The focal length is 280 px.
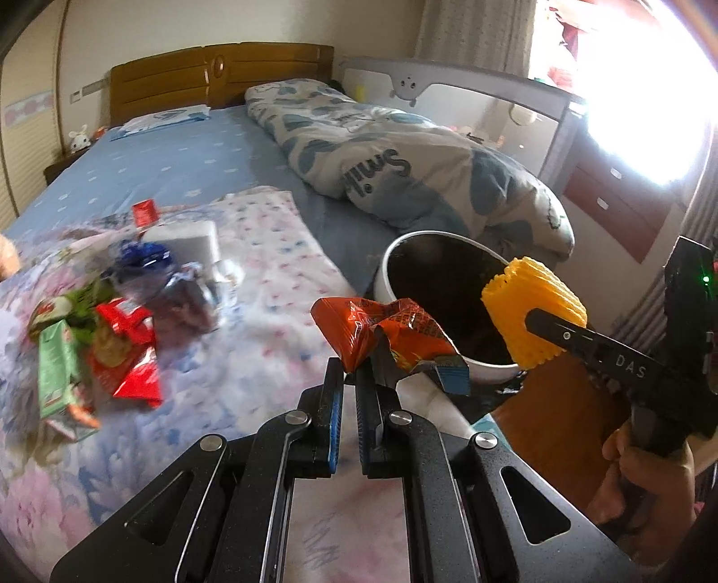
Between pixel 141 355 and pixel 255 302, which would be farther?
pixel 255 302

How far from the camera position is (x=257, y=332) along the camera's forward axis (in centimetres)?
21.8

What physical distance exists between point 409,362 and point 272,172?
72.0 centimetres

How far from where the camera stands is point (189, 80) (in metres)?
1.306

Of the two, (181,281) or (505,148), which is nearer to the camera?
(181,281)

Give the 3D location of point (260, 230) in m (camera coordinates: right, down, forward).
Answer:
(-0.106, -0.079, 0.326)

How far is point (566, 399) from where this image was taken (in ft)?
2.912

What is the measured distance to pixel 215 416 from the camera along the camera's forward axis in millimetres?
162

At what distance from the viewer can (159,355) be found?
18.6 centimetres

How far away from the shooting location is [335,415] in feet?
0.255

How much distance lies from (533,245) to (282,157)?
75.0 centimetres

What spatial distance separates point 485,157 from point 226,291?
48.5 cm

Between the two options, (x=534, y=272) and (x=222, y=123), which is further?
(x=222, y=123)

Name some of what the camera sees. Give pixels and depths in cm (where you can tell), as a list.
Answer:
- white box (184, 237): 22.4 cm
- rolled duvet (404, 170): 43.5 cm
- green carton (56, 367)
- orange snack wrapper (416, 337): 10.4 cm
- blue wrapper (143, 258): 17.5 cm
- white trash bin (395, 260): 30.6 cm

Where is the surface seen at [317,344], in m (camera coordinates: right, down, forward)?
(-0.022, 0.040, 0.217)

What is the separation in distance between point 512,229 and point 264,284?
0.475 meters

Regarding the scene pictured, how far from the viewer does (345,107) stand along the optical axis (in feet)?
3.492

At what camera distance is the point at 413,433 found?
67 millimetres
